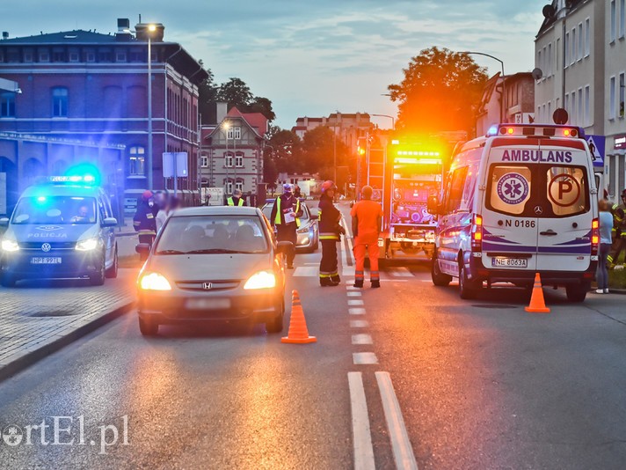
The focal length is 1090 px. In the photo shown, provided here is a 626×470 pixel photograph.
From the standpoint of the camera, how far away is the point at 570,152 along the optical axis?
56.4 ft

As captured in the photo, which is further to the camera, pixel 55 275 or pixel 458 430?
pixel 55 275

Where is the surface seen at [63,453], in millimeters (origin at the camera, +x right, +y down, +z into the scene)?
(-1593, 1396, 6964)

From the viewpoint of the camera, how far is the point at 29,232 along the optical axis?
20.5 meters

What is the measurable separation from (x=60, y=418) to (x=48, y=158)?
4725 centimetres

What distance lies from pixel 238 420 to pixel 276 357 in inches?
129

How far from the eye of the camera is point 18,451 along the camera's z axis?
7045 mm

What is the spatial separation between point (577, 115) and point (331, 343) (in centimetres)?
4716

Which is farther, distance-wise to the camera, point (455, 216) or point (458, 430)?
point (455, 216)

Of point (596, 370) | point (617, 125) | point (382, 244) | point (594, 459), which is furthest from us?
point (617, 125)

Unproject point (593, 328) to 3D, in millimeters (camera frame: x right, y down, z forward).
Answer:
(3550, 1183, 13793)

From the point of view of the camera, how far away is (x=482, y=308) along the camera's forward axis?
16.6m

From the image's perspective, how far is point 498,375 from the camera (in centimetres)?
999

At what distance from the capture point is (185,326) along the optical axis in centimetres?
1438

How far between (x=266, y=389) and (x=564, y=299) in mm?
10442

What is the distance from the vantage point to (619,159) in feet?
161

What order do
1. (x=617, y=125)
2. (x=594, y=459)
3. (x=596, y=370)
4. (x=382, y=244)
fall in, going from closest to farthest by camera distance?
1. (x=594, y=459)
2. (x=596, y=370)
3. (x=382, y=244)
4. (x=617, y=125)

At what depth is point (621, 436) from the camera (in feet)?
24.3

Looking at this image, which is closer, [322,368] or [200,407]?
[200,407]

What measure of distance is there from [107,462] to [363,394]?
2.77m

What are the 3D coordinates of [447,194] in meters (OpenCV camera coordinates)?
(2.50, -0.74, 20.31)

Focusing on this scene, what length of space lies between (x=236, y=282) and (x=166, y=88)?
6331 centimetres

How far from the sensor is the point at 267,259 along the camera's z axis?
13.4 m
